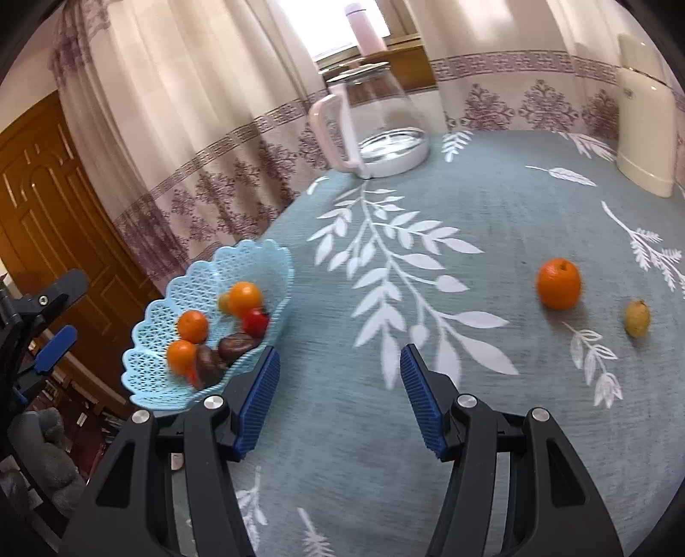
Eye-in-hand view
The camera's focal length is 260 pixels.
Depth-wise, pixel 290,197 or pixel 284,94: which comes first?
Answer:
Pixel 284,94
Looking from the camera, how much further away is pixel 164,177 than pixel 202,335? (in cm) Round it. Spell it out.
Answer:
Sixty-six centimetres
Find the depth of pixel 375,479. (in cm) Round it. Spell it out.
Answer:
Thirteen centimetres
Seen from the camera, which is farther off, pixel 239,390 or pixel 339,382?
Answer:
Pixel 339,382
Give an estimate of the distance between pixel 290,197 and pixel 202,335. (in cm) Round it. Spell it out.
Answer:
Sixty centimetres
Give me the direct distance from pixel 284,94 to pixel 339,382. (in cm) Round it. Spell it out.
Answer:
Sixty-five centimetres
